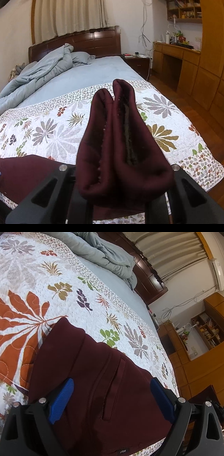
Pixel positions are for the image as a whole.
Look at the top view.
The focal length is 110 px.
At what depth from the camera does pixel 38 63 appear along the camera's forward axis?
1.065m

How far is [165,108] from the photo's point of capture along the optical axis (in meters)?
0.455

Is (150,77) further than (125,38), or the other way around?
(150,77)

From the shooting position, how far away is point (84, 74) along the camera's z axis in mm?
1006

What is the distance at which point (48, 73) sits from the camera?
101.6 centimetres

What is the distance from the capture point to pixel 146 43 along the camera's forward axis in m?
1.754

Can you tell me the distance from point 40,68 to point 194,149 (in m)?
1.499

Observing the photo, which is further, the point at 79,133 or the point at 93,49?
the point at 93,49

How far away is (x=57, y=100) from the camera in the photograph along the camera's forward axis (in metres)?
0.667

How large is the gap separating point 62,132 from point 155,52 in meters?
2.196

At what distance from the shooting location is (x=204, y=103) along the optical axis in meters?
0.973

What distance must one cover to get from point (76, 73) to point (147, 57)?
129.5cm

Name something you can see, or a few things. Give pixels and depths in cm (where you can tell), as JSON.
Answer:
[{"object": "pants", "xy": [118, 138]}, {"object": "rumpled grey-blue duvet", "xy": [37, 76], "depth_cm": 91.3}, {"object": "nightstand", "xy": [136, 63], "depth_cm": 167.7}, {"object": "dark wooden headboard", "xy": [84, 39], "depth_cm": 148.9}, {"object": "wooden desk", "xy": [175, 55], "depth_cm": 128.6}]

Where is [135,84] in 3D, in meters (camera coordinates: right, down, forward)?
(0.153, -0.182, 0.685)

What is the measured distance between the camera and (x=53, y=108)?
58.6 centimetres

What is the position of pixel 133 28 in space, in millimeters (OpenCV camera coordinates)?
(380, -1614, 1554)

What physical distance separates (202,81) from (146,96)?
1.066 m

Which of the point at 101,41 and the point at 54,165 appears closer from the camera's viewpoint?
the point at 54,165
